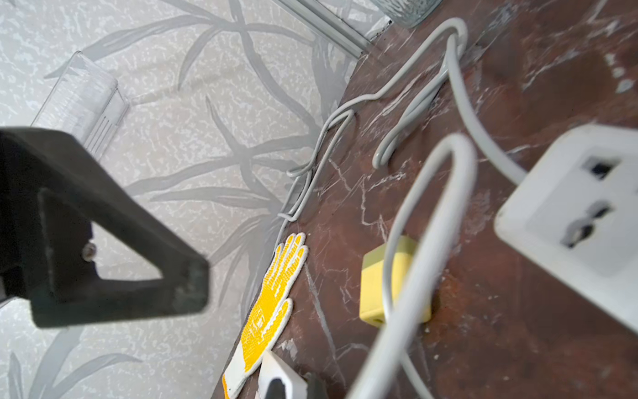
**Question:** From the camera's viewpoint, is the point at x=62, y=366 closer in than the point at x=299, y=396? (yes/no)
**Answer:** No.

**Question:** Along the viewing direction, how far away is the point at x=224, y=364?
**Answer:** About 54.2 cm.

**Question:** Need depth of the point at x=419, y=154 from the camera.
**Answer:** About 27.3 cm.

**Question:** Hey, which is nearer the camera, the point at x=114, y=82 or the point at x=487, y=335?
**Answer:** The point at x=487, y=335.

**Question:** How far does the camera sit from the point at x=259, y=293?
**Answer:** About 50.1 cm.

